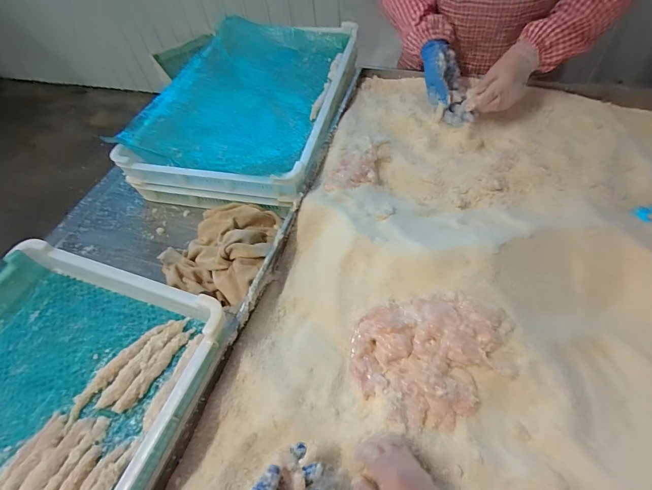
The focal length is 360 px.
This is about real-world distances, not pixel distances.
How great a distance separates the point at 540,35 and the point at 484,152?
0.756 ft

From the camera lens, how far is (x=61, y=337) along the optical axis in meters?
0.540

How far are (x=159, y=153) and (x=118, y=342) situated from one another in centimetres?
40.1

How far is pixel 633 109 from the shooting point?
2.503ft

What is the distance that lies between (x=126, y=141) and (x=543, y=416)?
2.784ft

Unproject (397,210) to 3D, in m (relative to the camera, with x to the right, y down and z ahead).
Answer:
(0.129, -0.062, 0.644)

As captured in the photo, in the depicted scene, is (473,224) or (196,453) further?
(473,224)

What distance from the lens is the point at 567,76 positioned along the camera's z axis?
148.1cm

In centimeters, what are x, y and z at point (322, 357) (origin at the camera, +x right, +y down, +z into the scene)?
(-0.6, 16.4, 52.1)

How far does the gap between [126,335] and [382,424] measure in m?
0.385

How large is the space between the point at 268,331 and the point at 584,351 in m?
0.456

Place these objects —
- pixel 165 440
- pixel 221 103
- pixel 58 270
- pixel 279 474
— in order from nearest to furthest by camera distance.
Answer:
pixel 279 474
pixel 165 440
pixel 58 270
pixel 221 103

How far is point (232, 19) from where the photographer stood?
1.002 meters

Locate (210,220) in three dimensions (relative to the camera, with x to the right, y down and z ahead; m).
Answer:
(-0.223, -0.047, 0.689)

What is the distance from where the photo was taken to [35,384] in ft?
1.637

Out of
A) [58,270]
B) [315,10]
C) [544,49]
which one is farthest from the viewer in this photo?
[315,10]

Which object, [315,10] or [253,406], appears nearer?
[253,406]

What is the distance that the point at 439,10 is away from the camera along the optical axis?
2.529 ft

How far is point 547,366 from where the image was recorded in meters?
0.462

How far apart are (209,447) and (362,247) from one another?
1.127 ft

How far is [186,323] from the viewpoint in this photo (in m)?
0.528

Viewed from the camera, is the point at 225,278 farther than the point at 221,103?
No

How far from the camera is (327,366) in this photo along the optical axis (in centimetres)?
51.0
